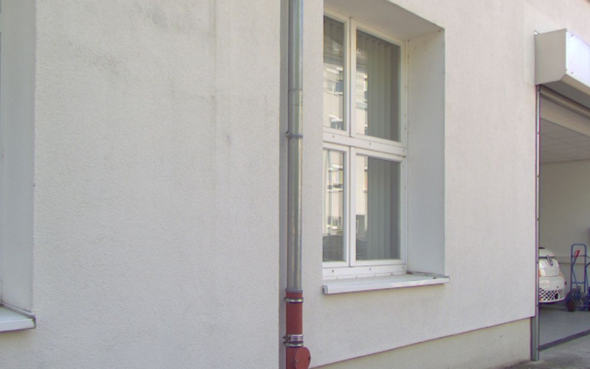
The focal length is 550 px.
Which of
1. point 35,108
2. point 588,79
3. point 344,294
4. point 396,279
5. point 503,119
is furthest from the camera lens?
point 588,79

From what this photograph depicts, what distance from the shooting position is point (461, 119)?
564cm

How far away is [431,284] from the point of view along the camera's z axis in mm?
5085

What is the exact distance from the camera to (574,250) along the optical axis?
1193 centimetres

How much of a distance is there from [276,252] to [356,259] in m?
1.66

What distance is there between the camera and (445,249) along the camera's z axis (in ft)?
17.6

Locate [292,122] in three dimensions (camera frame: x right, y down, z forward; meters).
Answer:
(-0.03, -0.40, 3.77)

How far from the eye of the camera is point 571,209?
12602mm

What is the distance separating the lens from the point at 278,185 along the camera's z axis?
3.53m

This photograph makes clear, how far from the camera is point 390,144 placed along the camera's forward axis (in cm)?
546

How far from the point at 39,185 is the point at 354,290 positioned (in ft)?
8.66

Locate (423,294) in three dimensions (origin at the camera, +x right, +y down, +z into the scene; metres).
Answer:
(1.12, 0.94, 4.97)

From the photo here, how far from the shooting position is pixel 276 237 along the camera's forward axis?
3708mm

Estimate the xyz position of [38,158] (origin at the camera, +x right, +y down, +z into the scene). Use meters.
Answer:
(-1.15, -0.12, 2.38)

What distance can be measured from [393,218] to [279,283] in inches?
100

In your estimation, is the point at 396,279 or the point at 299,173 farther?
the point at 396,279

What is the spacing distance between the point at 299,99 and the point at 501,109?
131 inches

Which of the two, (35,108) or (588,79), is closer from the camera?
(35,108)

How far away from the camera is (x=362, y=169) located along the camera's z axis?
5.59 m

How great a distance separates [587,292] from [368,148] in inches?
322

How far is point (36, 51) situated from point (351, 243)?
3202 millimetres

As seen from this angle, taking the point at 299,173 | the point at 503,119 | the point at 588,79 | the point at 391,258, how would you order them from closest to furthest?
1. the point at 299,173
2. the point at 391,258
3. the point at 503,119
4. the point at 588,79

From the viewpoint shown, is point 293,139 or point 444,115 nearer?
point 293,139
